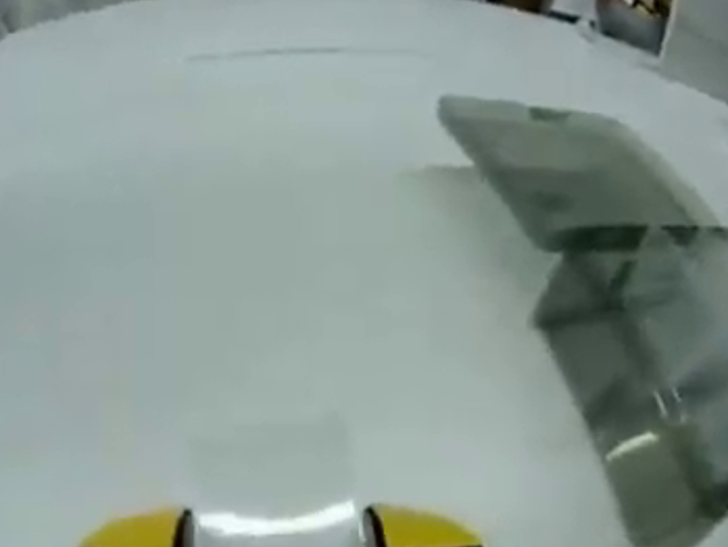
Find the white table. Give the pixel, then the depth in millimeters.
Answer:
(105, 230), 197 millimeters

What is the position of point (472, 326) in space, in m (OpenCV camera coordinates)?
(0.046, 0.021, 0.180)

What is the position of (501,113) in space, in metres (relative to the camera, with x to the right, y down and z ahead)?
(0.087, -0.097, 0.250)

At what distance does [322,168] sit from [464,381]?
5.92 inches

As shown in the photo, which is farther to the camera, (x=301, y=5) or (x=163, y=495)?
(x=301, y=5)

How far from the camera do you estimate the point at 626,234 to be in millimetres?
172

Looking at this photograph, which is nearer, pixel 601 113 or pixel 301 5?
pixel 601 113

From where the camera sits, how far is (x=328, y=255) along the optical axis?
0.200 meters

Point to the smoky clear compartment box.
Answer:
[678,366]

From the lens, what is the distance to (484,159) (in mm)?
205

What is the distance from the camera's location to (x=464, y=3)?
938mm

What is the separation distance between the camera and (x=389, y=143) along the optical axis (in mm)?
288

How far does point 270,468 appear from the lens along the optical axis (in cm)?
12.7

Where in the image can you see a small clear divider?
[268, 466]

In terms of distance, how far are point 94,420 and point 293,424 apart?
2.76 inches

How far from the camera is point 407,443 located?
14.0 centimetres

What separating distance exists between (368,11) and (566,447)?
728 mm

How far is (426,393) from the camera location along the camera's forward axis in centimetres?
15.5

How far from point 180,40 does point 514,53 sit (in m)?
0.459

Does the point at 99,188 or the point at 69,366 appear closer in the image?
the point at 69,366
